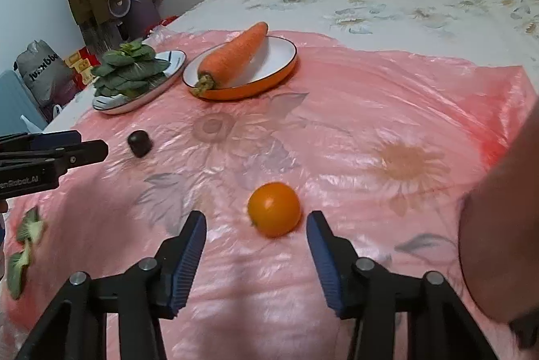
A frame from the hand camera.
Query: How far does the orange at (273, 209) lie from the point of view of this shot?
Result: approx. 16.2 cm
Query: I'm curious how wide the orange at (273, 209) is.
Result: approx. 3.7 cm
